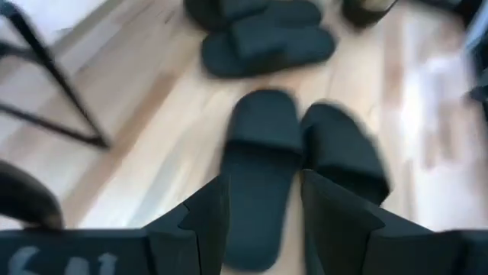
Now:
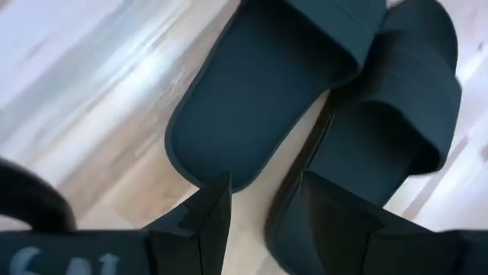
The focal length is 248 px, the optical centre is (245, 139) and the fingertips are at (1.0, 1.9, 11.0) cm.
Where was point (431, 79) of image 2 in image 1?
[348, 141]
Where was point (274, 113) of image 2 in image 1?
[270, 200]
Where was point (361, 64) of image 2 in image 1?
[301, 153]
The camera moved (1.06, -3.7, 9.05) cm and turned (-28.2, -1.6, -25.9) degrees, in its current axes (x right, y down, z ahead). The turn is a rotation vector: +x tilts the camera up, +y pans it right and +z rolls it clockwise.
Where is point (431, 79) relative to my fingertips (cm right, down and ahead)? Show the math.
In image 1: (348, 141)
Lens distortion: small
Corrected for the turn = (348, 141) rotated by (28.2, 1.6, 25.9) degrees = (381, 67)
Disparity in x = 381 - 431 = -50 px
Pixels from centre = 381 - 245 = 136 px
Depth = (focal length × move right - pixels from centre × move ahead) / disparity = (248 × 1.06 - 136 × 9.05) / (-50) = (262.88 - 1230.8) / (-50) = -967.92 / (-50) = 19.4 cm
Right of the camera ≈ 14.8 cm
Down from the camera ≈ -4.7 cm
Offset = (right, down, depth) - fingertips = (14.8, -4.7, 19.4) - (1.0, 1.9, 11.0) = (13.8, -6.6, 8.4) cm
Between the fingers? no
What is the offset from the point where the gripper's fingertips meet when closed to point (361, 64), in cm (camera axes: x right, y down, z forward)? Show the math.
In image 1: (301, 153)
Lens distortion: small
Corrected for the turn = (301, 153) rotated by (28.2, 1.6, 25.9) degrees = (329, 56)
Disparity in x = 329 - 361 = -32 px
Pixels from centre = 329 - 245 = 84 px
Depth = (focal length × move right - pixels from centre × move ahead) / disparity = (248 × 1.06 - 84 × 9.05) / (-32) = (262.88 - 760.2) / (-32) = -497.32 / (-32) = 15.5 cm
Right of the camera = (x - centre x) × depth / focal length = (361 - 245) × 15.5 / 248 = 7.2 cm
Down from the camera = (y - centre y) × depth / focal length = (64 - 139) × 15.5 / 248 = -4.7 cm
Offset = (right, down, depth) - fingertips = (7.2, -4.7, 15.5) - (1.0, 1.9, 11.0) = (6.2, -6.6, 4.5) cm
Between the fingers? no
